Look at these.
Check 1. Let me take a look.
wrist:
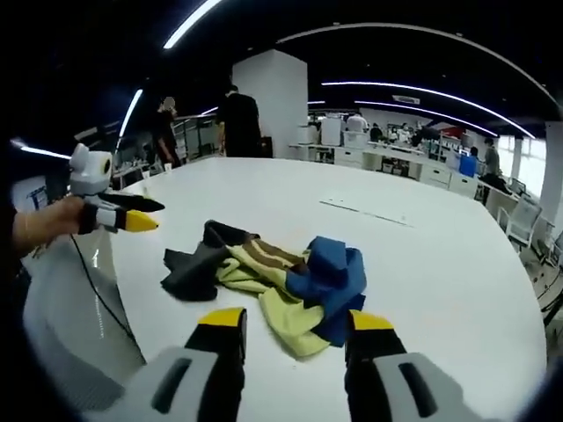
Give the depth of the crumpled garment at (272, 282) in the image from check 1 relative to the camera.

About 0.25 m.

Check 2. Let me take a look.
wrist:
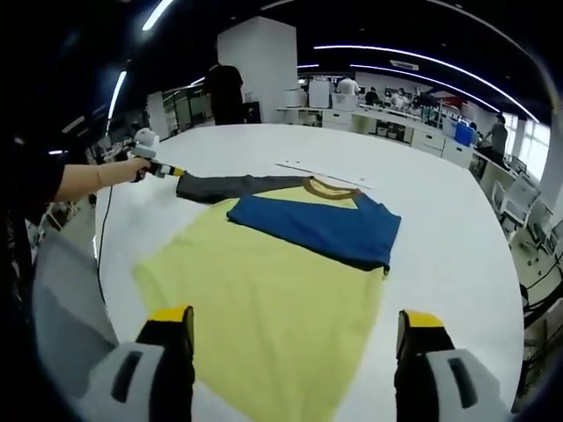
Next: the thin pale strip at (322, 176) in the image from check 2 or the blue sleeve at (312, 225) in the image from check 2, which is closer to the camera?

The blue sleeve.

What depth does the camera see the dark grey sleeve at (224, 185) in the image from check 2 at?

About 0.44 m.

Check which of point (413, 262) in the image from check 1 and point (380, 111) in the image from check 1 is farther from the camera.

Point (380, 111) in the image from check 1.

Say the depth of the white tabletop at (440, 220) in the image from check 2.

About 0.32 m.

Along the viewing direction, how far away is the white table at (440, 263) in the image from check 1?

About 0.29 m.

